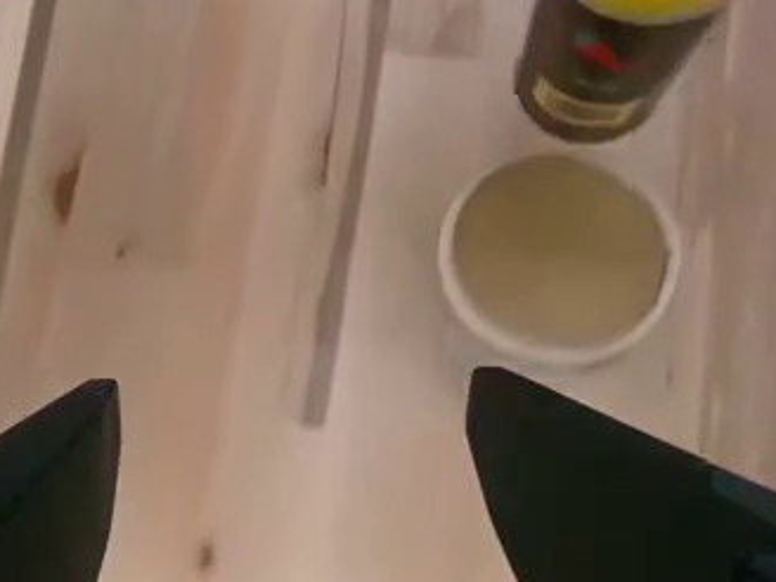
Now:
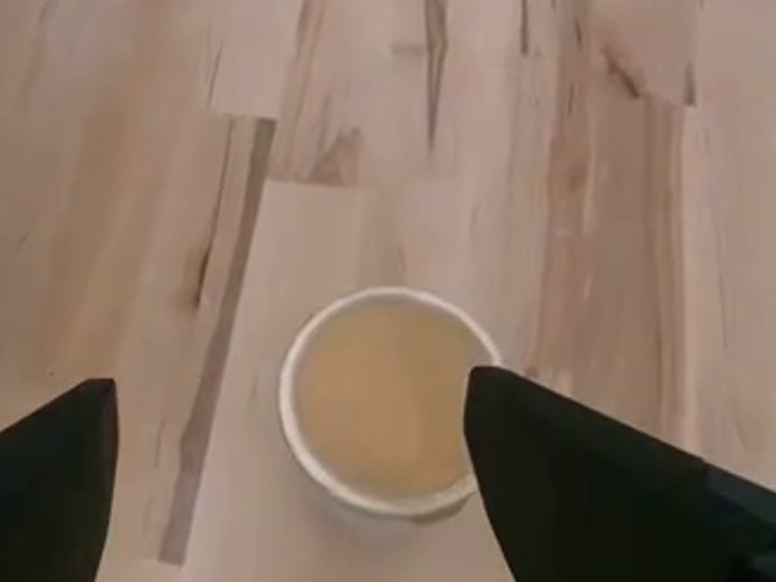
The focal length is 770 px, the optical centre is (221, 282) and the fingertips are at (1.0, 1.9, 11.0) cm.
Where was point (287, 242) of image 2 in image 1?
[410, 116]
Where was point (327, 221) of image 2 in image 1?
[451, 92]
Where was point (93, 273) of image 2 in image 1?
[219, 158]
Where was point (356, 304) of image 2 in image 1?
[513, 165]
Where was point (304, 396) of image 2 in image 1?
[464, 256]
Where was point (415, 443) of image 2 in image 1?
[577, 296]
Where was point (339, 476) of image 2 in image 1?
[502, 329]
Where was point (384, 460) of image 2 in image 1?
[549, 311]
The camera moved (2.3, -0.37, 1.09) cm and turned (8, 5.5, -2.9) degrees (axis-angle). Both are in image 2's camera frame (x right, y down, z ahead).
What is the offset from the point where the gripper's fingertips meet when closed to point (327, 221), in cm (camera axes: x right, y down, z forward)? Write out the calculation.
Match in image 1: (451, 92)
Lens distortion: small
Corrected for the turn = (451, 92) rotated by (-8, -5.5, 2.9) degrees = (374, 215)
Parallax in x = 374 − 327 = 47 px
Pixels from centre = 374 − 221 = 153 px
Depth = (focal length × move right − pixels from centre × move ahead) / parallax = (770 × 2.3 − 153 × 1.09) / 47 = (1771 − 166.77) / 47 = 1604.23 / 47 = 34.1 cm
Right of the camera = (x − centre x) × depth / focal length = (327 − 221) × 34.1 / 770 = 4.7 cm
Down from the camera = (y − centre y) × depth / focal length = (221 − 282) × 34.1 / 770 = -2.7 cm
Offset = (right, down, depth) − fingertips = (4.7, -2.7, 34.1) − (1.0, 1.9, 11.0) = (3.7, -4.6, 23.1) cm
Would the fingertips close on that exact spot? no
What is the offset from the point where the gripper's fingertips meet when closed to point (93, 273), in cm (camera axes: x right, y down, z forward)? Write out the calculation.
Match in image 1: (219, 158)
Lens distortion: small
Corrected for the turn = (219, 158) rotated by (-8, -5.5, 2.9) degrees = (149, 264)
Parallax in x = 149 − 93 = 56 px
Pixels from centre = 149 − 221 = -72 px
Depth = (focal length × move right − pixels from centre × move ahead) / parallax = (770 × 2.3 − (-72) × 1.09) / 56 = (1771 − (-78.48)) / 56 = 1849.48 / 56 = 33.0 cm
Right of the camera = (x − centre x) × depth / focal length = (93 − 221) × 33.0 / 770 = -5.5 cm
Down from the camera = (y − centre y) × depth / focal length = (273 − 282) × 33.0 / 770 = -0.4 cm
Offset = (right, down, depth) − fingertips = (-5.5, -0.4, 33.0) − (1.0, 1.9, 11.0) = (-6.5, -2.3, 22.0) cm
Would the fingertips close on that exact spot? no
